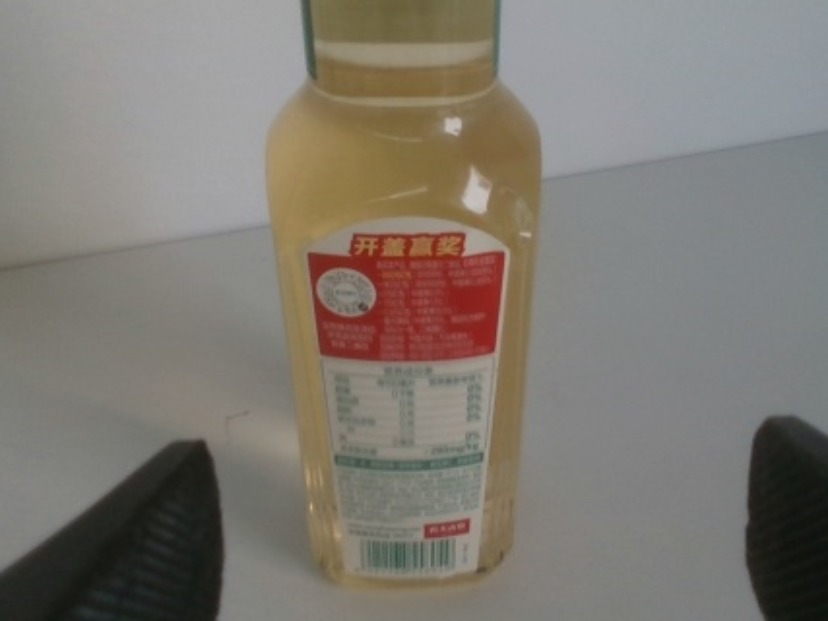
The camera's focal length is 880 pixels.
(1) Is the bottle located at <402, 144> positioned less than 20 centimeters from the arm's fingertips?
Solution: Yes
